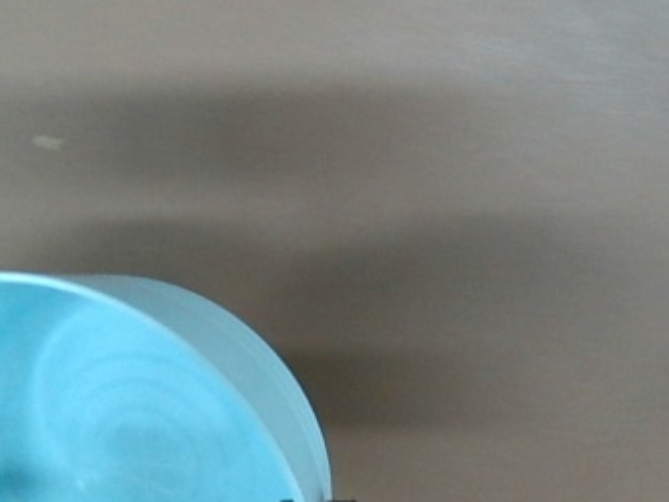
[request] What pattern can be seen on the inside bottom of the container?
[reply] faint concentric rings
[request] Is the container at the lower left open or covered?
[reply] It is open, with its inside visible.
[request] I need to know which is nearer the camera, the point at (648, 435) or the bowl seen at (28, 463).
[reply] bowl seen at (28, 463)
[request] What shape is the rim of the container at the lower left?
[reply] round and curved
